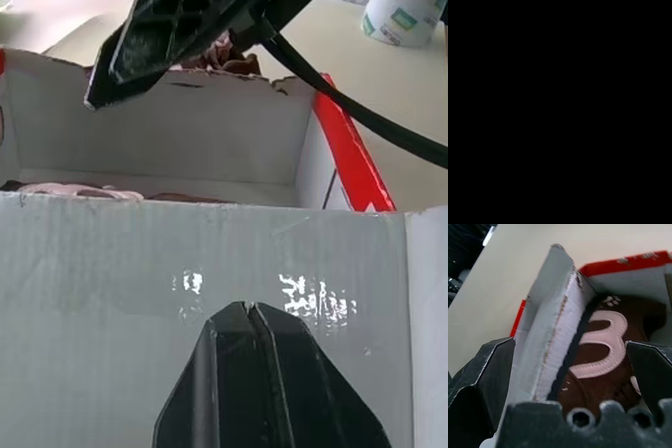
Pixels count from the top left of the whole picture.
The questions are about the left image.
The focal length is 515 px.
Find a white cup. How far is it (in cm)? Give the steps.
Position in the image: (403, 12)
Endpoints: (365, 8), (435, 24)
Size in the image = √((435 − 365)² + (24 − 8)²) = 72 px
Physical size ≈ 7.5 cm
Depth = focal length × physical size / size in the image = 515 × 7.5 / 72 = 53.6 cm
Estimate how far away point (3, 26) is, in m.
0.455
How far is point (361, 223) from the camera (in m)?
0.134
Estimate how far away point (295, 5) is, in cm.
17.5
